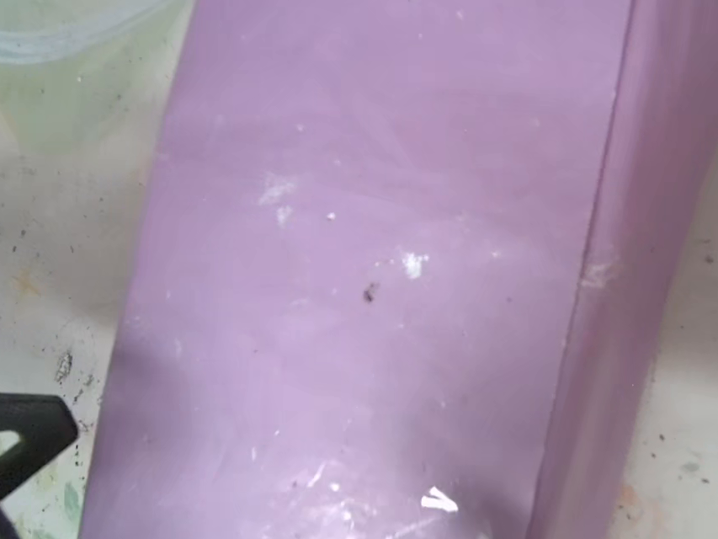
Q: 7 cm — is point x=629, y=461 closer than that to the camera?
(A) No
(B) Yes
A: (A)
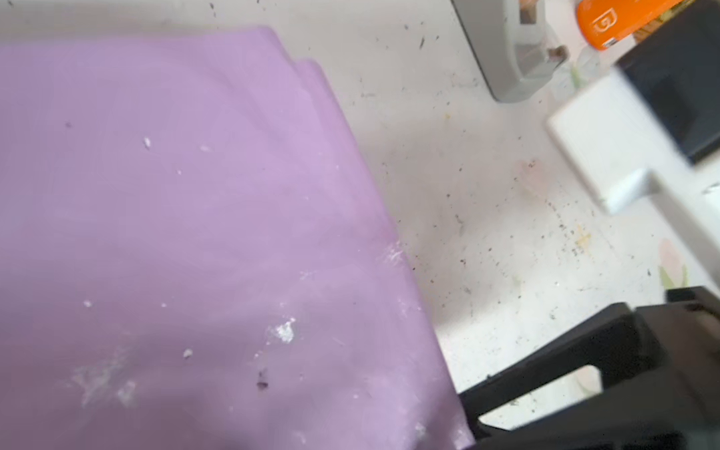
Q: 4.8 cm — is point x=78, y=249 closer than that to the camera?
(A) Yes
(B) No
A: (B)
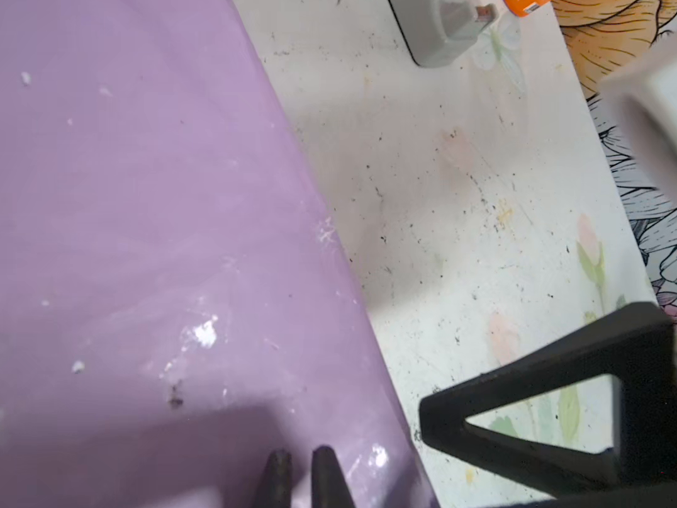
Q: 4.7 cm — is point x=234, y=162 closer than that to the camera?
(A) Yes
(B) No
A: (B)
